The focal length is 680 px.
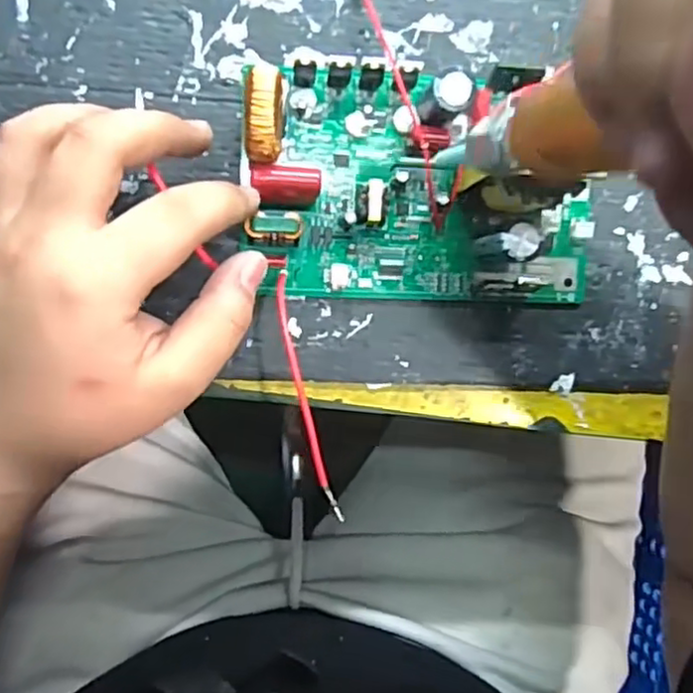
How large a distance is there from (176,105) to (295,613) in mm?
292

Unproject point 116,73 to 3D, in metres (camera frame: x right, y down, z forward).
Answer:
(-0.092, -0.109, 0.272)

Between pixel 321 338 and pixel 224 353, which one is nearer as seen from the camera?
pixel 224 353

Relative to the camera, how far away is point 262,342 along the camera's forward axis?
291 mm

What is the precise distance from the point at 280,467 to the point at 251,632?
57.0 centimetres

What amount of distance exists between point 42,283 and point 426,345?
0.157 metres

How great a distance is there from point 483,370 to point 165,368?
0.141m

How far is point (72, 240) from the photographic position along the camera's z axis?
0.214m

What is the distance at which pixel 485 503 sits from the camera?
458mm

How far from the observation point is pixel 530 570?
0.432 meters

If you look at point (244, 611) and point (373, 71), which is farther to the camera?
point (244, 611)

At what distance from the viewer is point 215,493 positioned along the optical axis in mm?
516

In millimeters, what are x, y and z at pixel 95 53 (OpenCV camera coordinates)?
(-100, -117, 270)

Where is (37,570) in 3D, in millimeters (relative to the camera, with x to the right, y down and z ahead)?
(-179, 130, 394)

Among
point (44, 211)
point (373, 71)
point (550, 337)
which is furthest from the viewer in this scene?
point (550, 337)

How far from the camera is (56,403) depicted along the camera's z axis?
226 millimetres

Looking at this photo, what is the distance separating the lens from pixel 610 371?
31.0cm

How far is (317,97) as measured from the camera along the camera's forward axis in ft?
0.921

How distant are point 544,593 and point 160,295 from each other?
306mm

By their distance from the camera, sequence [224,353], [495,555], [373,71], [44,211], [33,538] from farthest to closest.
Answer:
[495,555], [33,538], [373,71], [224,353], [44,211]

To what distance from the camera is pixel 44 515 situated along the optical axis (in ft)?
1.307

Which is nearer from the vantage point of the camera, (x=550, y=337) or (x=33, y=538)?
(x=550, y=337)

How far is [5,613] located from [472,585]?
0.910 ft
